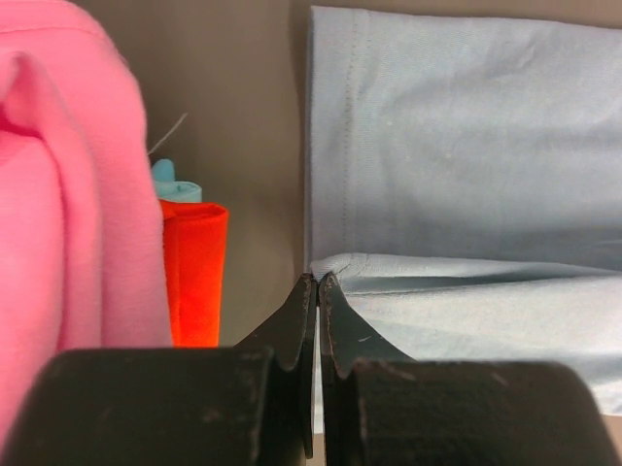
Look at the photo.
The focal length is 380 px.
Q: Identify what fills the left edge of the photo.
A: It is a piece of bright pink fabric with soft folds.
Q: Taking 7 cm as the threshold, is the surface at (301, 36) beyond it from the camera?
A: yep
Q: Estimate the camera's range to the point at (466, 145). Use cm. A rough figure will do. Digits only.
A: 18
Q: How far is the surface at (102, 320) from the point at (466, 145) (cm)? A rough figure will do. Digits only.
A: 17
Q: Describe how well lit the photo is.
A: The photo is well lit, with the colours and fabric edges easy to see.
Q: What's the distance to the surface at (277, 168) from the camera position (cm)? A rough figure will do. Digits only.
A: 18
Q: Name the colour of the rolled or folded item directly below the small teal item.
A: Orange-red
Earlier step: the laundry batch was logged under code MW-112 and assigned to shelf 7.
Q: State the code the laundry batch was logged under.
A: MW-112
